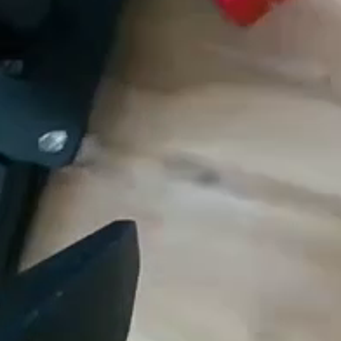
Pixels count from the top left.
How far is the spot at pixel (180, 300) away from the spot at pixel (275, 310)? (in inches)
1.5 inches.
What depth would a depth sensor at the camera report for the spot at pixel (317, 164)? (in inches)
8.1 inches.
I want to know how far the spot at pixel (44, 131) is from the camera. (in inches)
9.1 inches.
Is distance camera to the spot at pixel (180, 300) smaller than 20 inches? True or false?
True.
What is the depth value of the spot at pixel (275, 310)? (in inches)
8.2 inches.
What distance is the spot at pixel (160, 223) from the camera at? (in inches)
9.1 inches.
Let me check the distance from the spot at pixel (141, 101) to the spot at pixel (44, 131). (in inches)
1.6 inches.
